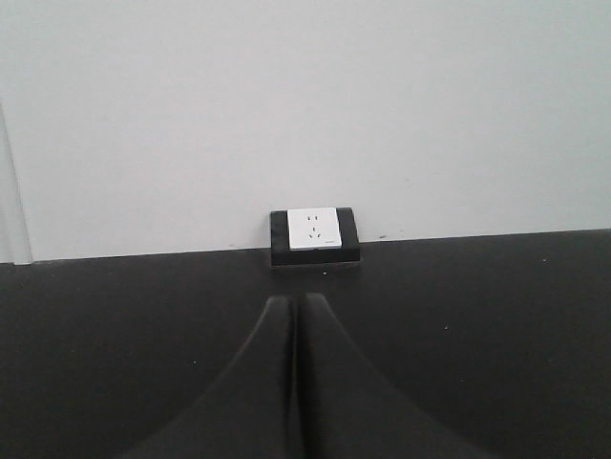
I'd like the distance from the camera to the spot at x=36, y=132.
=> approx. 0.759 m
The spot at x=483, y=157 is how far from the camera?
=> approx. 0.829 m
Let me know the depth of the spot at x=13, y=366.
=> approx. 0.504 m
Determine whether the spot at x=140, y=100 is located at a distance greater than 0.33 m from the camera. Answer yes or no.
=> yes
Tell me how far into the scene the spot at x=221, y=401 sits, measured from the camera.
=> approx. 0.071 m
